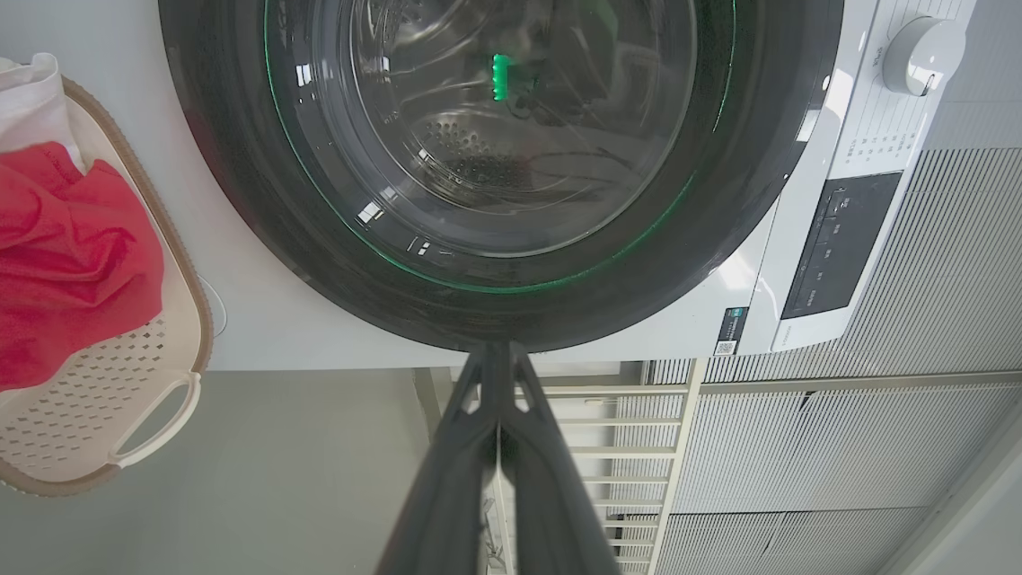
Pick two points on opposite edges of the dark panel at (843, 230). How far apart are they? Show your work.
Real size ≈ 15.6 cm
Edges: (810, 315), (865, 175)
Size in the image = sqrt((865 - 810)^2 + (315 - 175)^2) = 150 px
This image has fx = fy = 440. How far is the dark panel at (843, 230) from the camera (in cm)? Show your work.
Distance from the camera = focal length * real size / size in the image = 440 * 15.6 / 150 = 45.8 cm
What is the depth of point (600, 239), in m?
0.410
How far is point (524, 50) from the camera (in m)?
0.357
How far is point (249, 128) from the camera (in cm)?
34.4
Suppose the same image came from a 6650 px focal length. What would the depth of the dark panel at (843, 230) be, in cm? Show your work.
Distance from the camera = focal length * real size / size in the image = 6650 * 15.6 / 150 = 691.6 cm
